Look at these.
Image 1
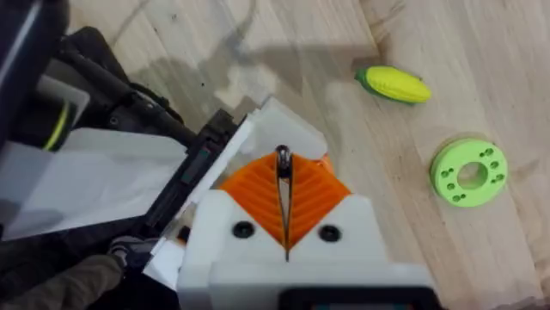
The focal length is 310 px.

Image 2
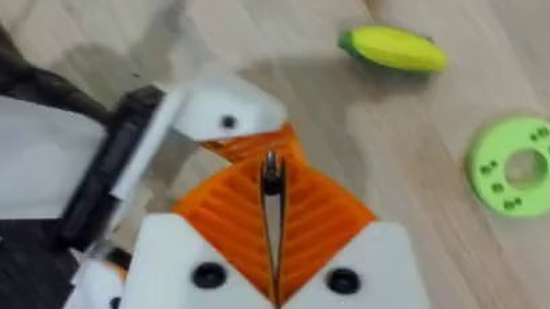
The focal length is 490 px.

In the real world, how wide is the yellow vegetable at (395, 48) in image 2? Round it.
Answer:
About 4 cm
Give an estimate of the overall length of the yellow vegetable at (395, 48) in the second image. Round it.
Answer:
About 9 cm
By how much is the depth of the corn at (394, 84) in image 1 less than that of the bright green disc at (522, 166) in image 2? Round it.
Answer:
9 cm
